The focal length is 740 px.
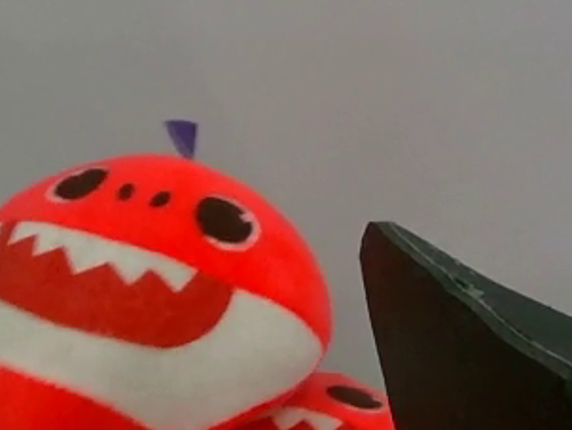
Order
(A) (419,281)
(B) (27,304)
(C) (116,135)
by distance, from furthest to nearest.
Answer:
1. (C) (116,135)
2. (B) (27,304)
3. (A) (419,281)

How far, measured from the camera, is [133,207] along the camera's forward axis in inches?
9.81

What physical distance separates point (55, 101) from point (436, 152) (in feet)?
0.984

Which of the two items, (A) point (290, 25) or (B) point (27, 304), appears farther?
(A) point (290, 25)

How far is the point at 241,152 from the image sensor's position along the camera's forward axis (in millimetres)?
556

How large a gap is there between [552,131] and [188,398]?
1.151 ft

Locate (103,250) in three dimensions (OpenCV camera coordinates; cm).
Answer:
(-5.9, 1.2, 23.6)

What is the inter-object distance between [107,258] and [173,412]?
51mm

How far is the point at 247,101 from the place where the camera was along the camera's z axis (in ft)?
1.779

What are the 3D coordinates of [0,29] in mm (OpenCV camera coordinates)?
(-236, -153, 579)

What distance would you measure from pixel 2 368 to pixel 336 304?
14.77 inches

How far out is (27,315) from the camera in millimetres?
226

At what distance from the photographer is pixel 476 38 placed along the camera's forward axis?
489 mm

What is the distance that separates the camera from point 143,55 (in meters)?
0.553

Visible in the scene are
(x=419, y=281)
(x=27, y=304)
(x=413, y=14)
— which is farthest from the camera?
(x=413, y=14)

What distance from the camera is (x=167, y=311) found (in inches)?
8.95

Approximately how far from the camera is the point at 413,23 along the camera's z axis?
0.496 m

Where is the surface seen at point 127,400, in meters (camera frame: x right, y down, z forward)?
(-0.046, 0.054, 0.219)

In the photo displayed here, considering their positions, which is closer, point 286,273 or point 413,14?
point 286,273

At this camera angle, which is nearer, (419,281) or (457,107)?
(419,281)

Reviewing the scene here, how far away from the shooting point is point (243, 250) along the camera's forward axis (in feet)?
0.810

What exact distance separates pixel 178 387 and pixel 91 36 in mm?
404

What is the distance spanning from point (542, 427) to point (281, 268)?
0.167 m
